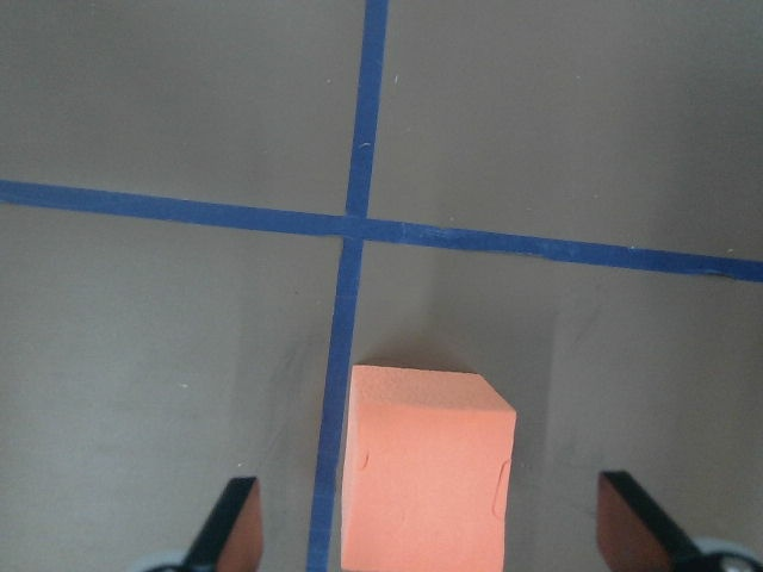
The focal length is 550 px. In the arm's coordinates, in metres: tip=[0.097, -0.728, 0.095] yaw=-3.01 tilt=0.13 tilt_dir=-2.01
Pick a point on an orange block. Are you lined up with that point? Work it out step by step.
Orange block: pixel (430, 434)
Where the gripper would land: (411, 449)
Gap right in the image ≈ 0.008 m
Gap up in the image ≈ 0.005 m
Image right, in the arm's axes = (cos(yaw), sin(yaw)) = (cos(-3.01), sin(-3.01)) = (-0.991, -0.131)
Image up, in the arm's axes = (-sin(yaw), cos(yaw)) = (0.131, -0.991)
Move = gap right × image right + gap up × image up = 0.008 × (-0.991, -0.131) + 0.005 × (0.131, -0.991) = (-0.007, -0.006) m
Target = tip + move = (0.097, -0.728) + (-0.007, -0.006) = (0.090, -0.734) m
Length of the move = √((-0.007)² + (-0.006)²) = 0.009 m
Lined up (within 0.02 m)? 0.009 < 0.02, so yes
